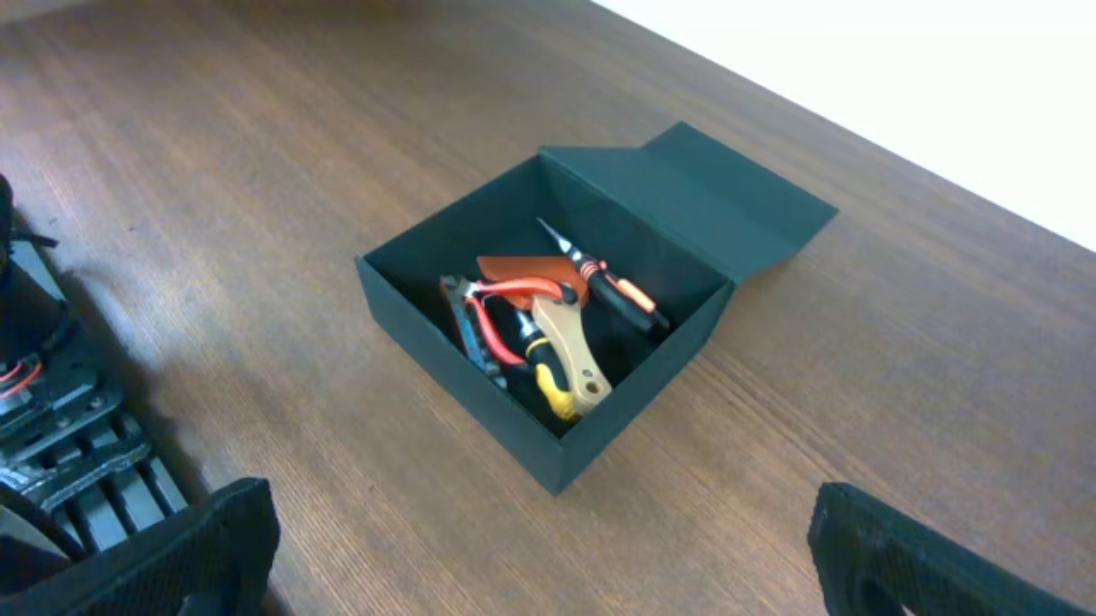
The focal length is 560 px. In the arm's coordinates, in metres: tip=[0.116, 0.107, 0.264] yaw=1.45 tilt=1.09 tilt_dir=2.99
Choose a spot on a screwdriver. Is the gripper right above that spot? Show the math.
Screwdriver: at (610, 288)
Where the gripper would land: below the image
Error right in the image ~ 0.065 m
Error up in the image ~ 0.252 m
Image right, in the arm's axes = (cos(yaw), sin(yaw)) = (cos(1.45), sin(1.45)) = (0.121, 0.993)
Image up, in the arm's axes = (-sin(yaw), cos(yaw)) = (-0.993, 0.121)
Move = error right * image right + error up * image up = 0.065 * (0.121, 0.993) + 0.252 * (-0.993, 0.121) = (-0.242, 0.095) m
Goal = tip + move = (0.116, 0.107) + (-0.242, 0.095) = (-0.126, 0.202) m
Distance to move = sqrt((-0.242)**2 + 0.095**2) = 0.260 m
Lined up (within 0.02 m)? 0.260 >= 0.02, so no
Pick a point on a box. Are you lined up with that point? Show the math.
Box: at (672, 206)
Where the gripper would land: below the image
Error right in the image ~ 0.116 m
Error up in the image ~ 0.317 m
Image right, in the arm's axes = (cos(yaw), sin(yaw)) = (cos(1.45), sin(1.45)) = (0.121, 0.993)
Image up, in the arm's axes = (-sin(yaw), cos(yaw)) = (-0.993, 0.121)
Move = error right * image right + error up * image up = 0.116 * (0.121, 0.993) + 0.317 * (-0.993, 0.121) = (-0.301, 0.154) m
Goal = tip + move = (0.116, 0.107) + (-0.301, 0.154) = (-0.185, 0.261) m
Distance to move = sqrt((-0.301)**2 + 0.154**2) = 0.338 m
Lined up (within 0.02 m)? 0.338 >= 0.02, so no
